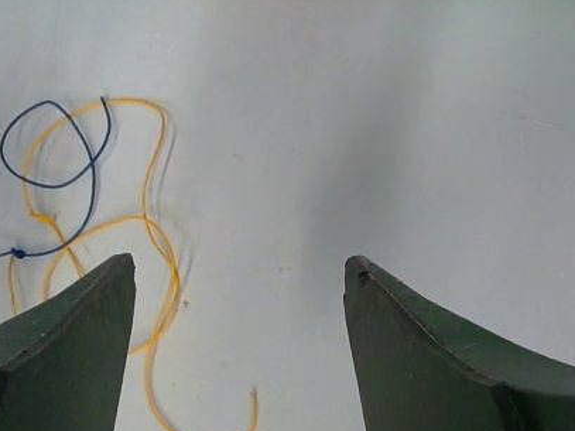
I need to know if point (280, 167) is closer than 50 cm to the camera.
=> yes
Depth estimate for point (274, 188), please. Report lengths in cm. Number only.
=> 29.4
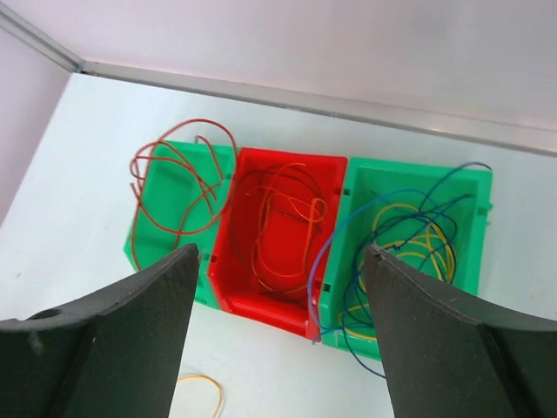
I need to know if point (8, 243) is closer than 100 cm to the camera.
=> yes
Depth estimate for point (478, 150), please. Report lengths in cm. Number only.
=> 35.9
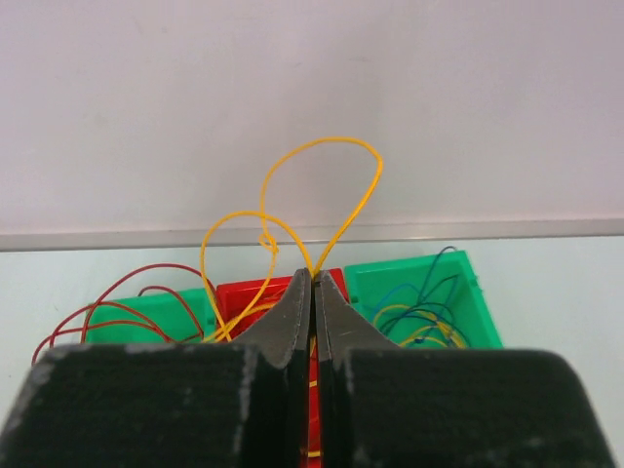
I need to know if point (96, 18) is closer than 50 cm to the camera.
=> yes
Depth estimate for point (164, 54), please. Report lengths in cm. Number only.
=> 28.6
